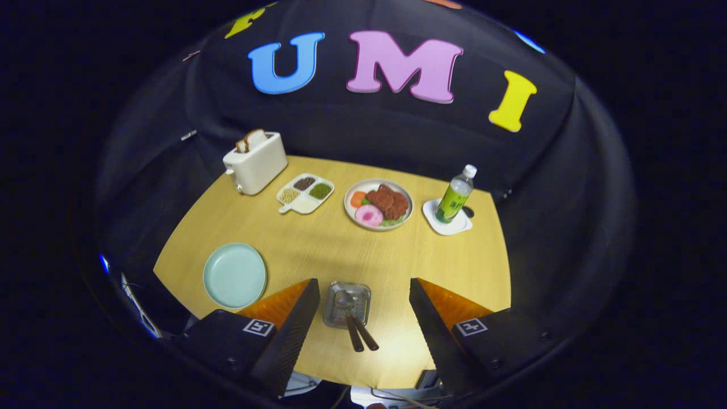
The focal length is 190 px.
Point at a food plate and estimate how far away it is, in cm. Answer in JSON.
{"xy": [370, 217], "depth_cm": 50.4}
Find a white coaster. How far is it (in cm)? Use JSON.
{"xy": [460, 225], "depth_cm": 48.6}
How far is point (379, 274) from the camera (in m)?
0.40
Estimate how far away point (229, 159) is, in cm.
46.1
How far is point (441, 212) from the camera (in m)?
0.47
